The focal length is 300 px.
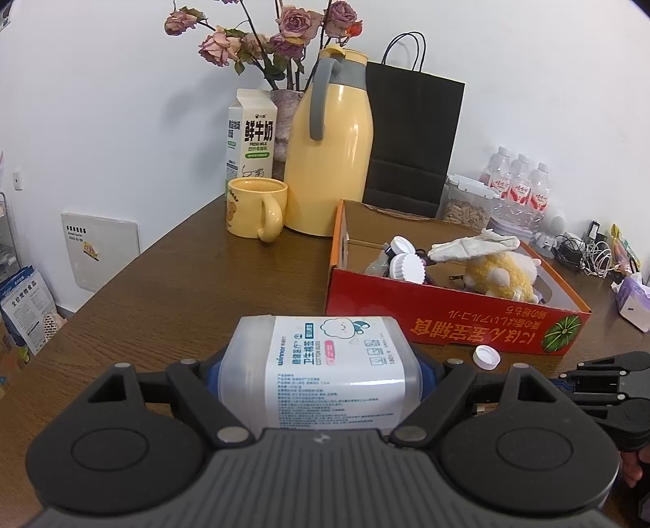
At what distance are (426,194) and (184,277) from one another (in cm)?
47.7

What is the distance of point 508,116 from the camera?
56.8 cm

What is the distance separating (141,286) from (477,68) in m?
0.791

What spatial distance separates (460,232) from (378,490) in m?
0.482

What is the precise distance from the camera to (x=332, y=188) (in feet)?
1.505

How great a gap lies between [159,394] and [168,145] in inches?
31.79

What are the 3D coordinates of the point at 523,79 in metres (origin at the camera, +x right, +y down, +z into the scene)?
(0.495, -0.475, 0.511)

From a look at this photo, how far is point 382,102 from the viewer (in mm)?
521

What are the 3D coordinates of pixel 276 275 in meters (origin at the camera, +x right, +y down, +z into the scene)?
(-0.057, 0.005, 0.373)

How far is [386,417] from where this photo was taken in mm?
97

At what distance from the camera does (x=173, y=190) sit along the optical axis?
0.757 metres

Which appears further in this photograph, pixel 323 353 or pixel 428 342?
pixel 428 342

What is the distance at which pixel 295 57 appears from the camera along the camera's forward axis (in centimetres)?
43.4

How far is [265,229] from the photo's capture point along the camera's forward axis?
1.362 ft

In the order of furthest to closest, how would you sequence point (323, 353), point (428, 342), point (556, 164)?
point (556, 164), point (428, 342), point (323, 353)

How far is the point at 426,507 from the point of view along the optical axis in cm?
3.7

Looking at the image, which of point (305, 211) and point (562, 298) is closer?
point (562, 298)

